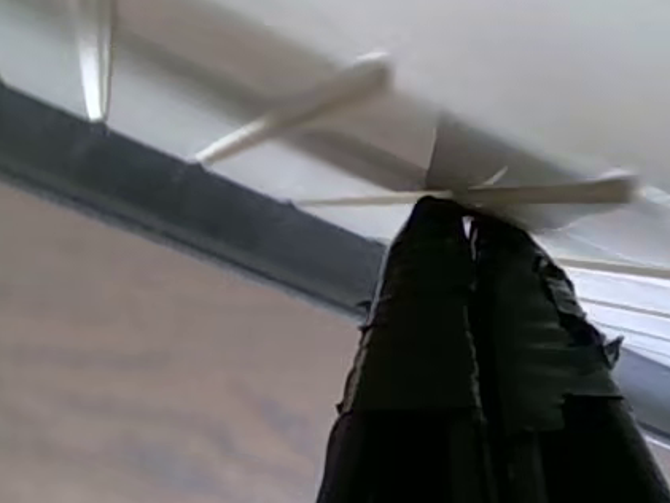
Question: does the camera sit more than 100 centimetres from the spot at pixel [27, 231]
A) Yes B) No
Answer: B

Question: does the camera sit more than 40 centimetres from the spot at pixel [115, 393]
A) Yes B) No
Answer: A

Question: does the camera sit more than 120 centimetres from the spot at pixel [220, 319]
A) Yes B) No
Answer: B

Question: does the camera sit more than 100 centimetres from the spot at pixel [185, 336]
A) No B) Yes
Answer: A

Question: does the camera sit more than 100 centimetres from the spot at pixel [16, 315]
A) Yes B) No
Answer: B

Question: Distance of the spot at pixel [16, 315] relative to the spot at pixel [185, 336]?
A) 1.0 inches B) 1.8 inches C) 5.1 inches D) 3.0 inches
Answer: D

